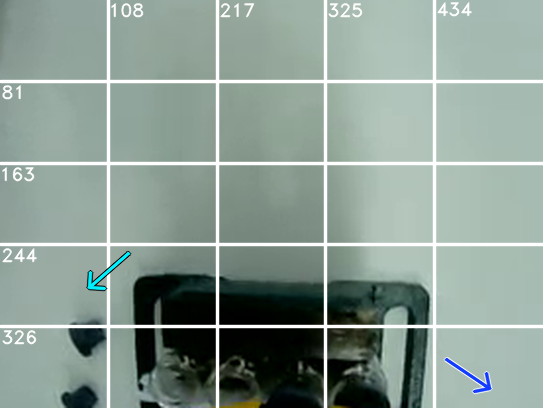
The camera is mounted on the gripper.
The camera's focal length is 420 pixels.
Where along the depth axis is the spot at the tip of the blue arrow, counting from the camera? 17.5 centimetres.
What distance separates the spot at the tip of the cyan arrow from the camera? 19.9 centimetres.
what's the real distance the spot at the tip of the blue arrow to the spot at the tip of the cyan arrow 21.2 centimetres.
